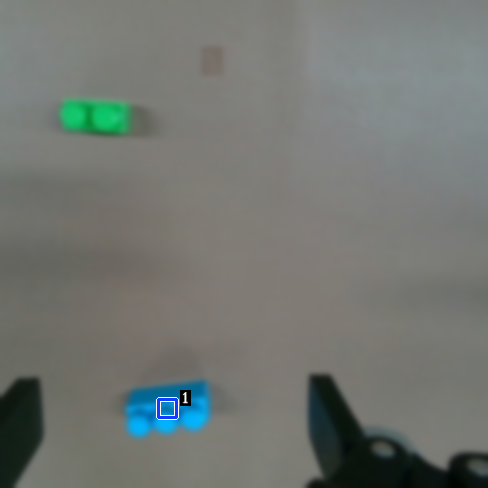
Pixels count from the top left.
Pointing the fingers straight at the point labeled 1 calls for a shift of 0.034 m left and 0.193 m down.
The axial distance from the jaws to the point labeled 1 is 0.339 m.
